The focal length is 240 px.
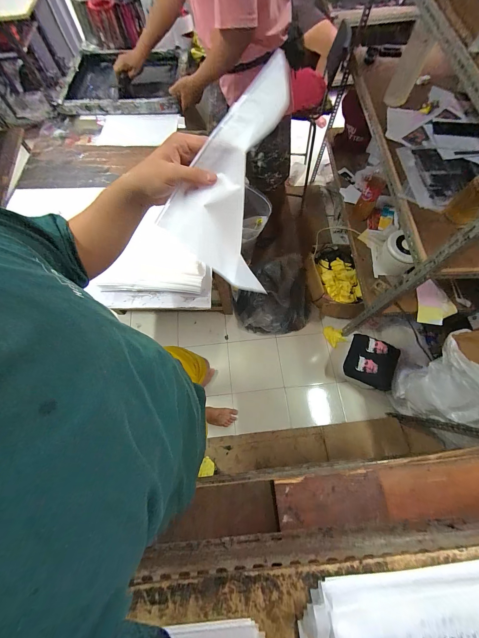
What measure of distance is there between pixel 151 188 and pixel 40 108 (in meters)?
2.63

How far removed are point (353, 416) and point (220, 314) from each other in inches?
36.28

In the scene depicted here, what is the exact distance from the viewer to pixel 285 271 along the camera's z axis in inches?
56.92

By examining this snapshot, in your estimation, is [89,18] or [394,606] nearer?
[394,606]

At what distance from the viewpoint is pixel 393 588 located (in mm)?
286

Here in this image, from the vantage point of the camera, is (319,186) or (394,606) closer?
(394,606)

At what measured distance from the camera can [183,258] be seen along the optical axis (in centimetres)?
65.9

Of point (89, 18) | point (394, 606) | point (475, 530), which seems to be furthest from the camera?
point (89, 18)

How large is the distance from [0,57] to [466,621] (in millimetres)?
3217

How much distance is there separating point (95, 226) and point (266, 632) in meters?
0.60

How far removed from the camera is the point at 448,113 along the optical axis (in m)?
0.93

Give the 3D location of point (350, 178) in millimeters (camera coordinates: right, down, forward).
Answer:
(611, -772, 1305)

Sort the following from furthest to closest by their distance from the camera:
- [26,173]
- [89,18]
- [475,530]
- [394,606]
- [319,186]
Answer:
[319,186], [89,18], [26,173], [475,530], [394,606]

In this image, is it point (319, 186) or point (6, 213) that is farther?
point (319, 186)

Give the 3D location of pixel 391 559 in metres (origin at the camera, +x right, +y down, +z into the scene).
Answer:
(0.202, 0.319, 0.318)

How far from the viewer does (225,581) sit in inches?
12.48

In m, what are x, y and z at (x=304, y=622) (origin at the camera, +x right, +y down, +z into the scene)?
(0.078, 0.366, 0.291)

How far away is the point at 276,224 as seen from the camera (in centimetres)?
142.8

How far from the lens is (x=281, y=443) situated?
120.0 centimetres

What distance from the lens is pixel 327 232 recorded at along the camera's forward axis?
1.40 metres

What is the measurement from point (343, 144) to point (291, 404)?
1.49 metres

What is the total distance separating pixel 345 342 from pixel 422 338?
0.42m

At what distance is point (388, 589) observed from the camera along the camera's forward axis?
0.940ft
